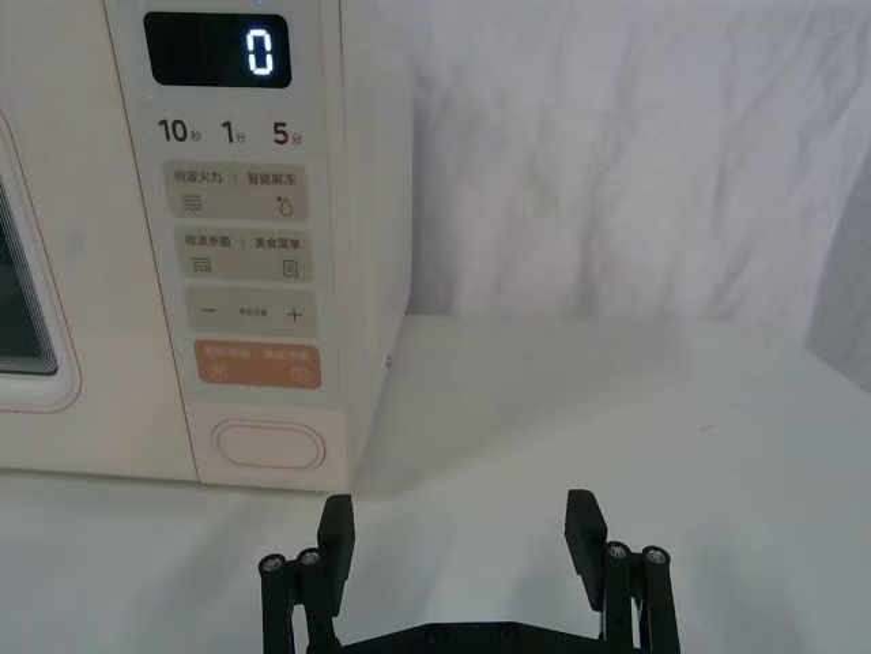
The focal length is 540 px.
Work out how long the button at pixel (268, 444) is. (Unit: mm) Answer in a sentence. In real life, the button at pixel (268, 444) is about 57 millimetres long.
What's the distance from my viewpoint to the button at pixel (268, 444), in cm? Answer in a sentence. The distance from the camera to the button at pixel (268, 444) is 26.8 centimetres.
